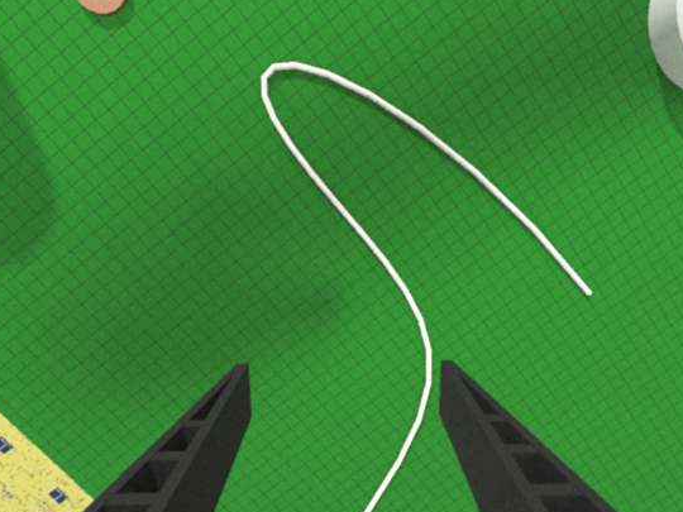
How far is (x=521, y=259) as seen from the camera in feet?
0.721

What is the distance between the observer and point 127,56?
0.195 meters

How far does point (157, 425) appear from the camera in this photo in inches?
9.15

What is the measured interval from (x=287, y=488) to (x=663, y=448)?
253 millimetres

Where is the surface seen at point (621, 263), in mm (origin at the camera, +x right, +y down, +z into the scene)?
(170, 4, 222)

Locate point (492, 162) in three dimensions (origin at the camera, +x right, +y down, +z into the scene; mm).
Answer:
(86, -53, 209)

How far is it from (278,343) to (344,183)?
0.334 ft

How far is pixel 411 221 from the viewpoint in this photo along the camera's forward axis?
21.4 centimetres

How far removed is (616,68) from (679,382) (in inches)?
7.91

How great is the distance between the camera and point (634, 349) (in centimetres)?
23.2

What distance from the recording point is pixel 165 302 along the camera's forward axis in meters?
0.219

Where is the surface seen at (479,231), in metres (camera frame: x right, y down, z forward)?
(0.081, -0.014, 0.216)

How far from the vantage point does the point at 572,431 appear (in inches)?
9.50

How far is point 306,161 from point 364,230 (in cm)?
5.0

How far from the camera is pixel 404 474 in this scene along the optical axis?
24.3 cm

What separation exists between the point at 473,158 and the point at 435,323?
3.88 inches

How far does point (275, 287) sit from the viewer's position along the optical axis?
8.62 inches

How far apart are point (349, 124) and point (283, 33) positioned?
56 mm
